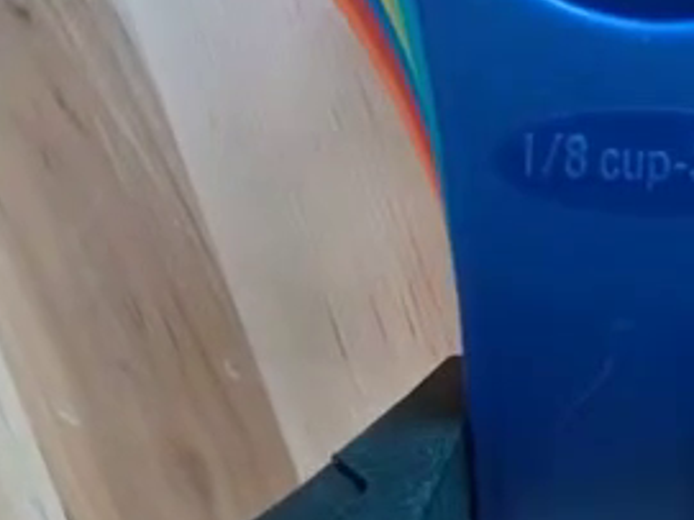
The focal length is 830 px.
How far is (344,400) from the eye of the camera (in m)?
0.156

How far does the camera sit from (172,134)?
15.8 cm

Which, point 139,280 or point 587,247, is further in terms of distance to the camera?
point 139,280

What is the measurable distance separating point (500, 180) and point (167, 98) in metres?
0.098

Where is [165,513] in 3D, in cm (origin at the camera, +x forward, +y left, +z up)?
(16.6, 3.3, -4.7)

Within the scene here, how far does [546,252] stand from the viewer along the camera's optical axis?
0.074 m

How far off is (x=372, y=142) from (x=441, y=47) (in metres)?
0.079

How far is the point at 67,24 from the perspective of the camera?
6.29 inches

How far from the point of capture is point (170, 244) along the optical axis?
0.160 m

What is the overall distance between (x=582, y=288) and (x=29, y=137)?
0.120 metres

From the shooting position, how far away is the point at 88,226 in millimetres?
163

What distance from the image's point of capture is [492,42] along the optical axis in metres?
0.070

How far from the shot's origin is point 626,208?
0.234 feet

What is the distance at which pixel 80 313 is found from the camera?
165 millimetres

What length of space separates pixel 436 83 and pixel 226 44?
0.294 ft

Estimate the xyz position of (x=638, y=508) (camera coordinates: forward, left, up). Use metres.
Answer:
(0.082, -0.030, -0.026)

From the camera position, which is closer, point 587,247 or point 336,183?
point 587,247

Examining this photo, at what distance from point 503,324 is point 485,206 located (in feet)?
0.038

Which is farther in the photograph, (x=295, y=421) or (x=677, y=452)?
(x=295, y=421)

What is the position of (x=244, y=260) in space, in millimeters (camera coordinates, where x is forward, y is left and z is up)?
(157, 17, 0)
